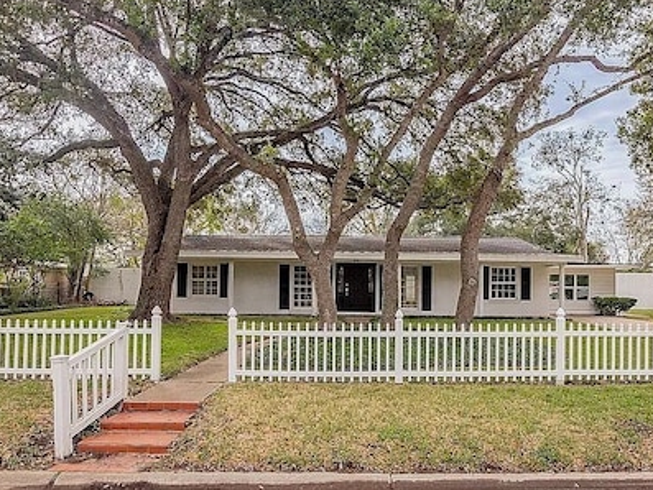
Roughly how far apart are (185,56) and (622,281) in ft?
97.6

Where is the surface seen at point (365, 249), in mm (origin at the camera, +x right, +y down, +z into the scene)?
(1305, 147, 20651)

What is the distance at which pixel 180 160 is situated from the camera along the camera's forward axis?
16034mm

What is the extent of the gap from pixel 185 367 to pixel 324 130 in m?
8.36

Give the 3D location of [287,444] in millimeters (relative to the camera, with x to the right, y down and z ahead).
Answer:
(-387, 1979, 6199)

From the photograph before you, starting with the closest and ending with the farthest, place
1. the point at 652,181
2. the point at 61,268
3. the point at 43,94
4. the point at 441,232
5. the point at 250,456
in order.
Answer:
1. the point at 250,456
2. the point at 43,94
3. the point at 652,181
4. the point at 61,268
5. the point at 441,232

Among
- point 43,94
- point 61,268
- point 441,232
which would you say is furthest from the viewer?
point 441,232

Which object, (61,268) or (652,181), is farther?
(61,268)

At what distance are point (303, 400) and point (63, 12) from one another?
801cm

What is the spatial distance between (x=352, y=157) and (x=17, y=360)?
5.80 metres

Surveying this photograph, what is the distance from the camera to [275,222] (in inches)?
1691

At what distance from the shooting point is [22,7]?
10239 millimetres

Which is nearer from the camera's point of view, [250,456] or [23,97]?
[250,456]

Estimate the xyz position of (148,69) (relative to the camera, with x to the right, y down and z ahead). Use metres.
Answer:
(-4.26, -4.20, 15.73)

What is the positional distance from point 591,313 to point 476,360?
1775 cm

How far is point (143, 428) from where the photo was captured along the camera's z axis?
6.85 m

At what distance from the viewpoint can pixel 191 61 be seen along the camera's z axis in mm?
11026

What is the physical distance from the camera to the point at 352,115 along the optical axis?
578 inches

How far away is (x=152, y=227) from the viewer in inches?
674

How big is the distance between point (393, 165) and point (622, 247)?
3461 cm

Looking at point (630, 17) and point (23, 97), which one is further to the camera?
point (23, 97)

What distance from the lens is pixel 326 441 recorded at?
6234mm

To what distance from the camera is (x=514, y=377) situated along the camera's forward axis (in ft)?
27.1
